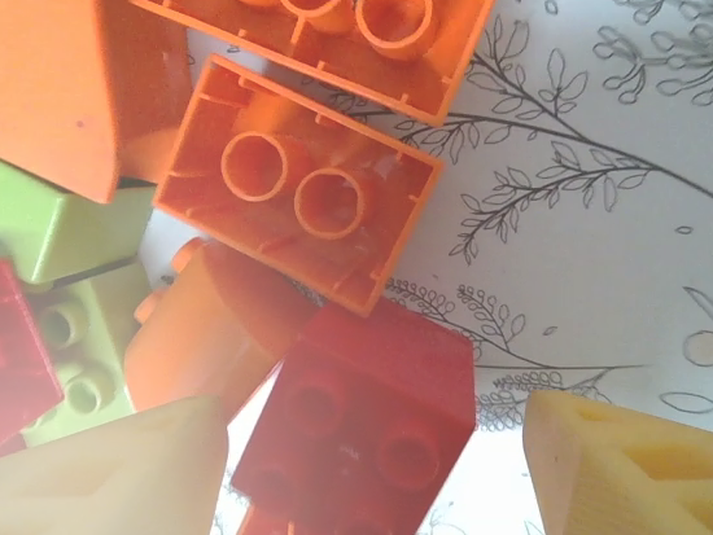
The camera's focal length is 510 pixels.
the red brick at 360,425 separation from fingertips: 1.4 centimetres.
